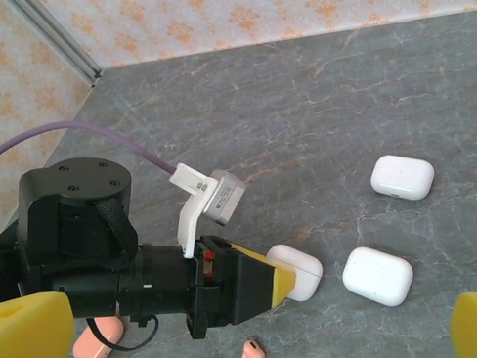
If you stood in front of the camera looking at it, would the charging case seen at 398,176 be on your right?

no

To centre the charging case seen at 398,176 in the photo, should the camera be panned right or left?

right

